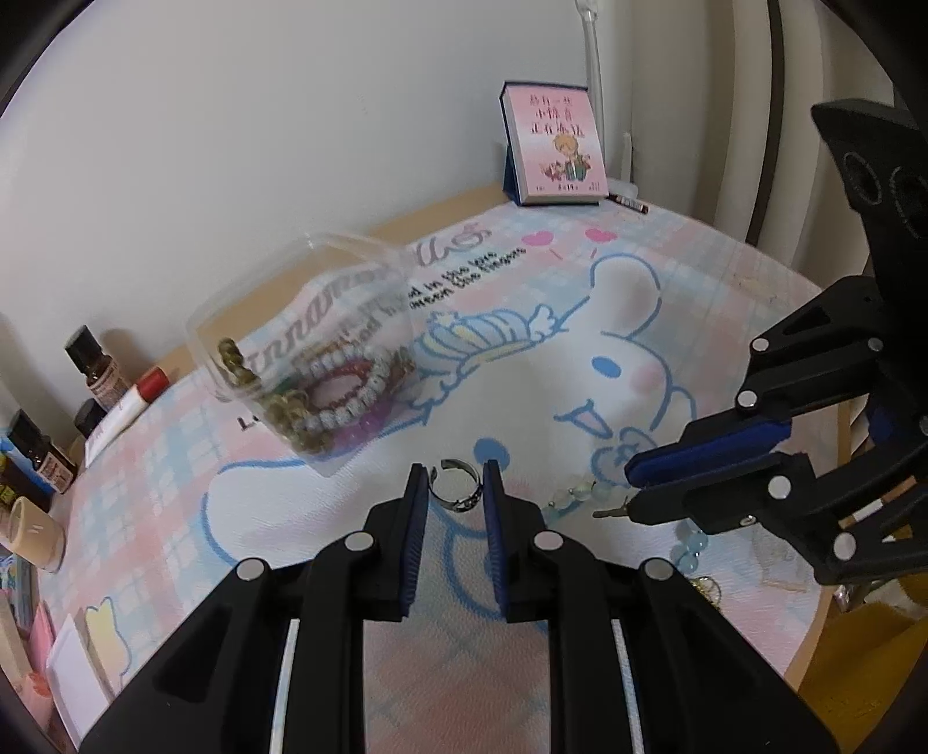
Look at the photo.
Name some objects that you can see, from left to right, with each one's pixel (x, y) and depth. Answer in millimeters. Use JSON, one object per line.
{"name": "clear plastic container", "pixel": [385, 406], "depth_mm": 177}
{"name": "pink desk calendar", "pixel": [557, 345], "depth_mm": 208}

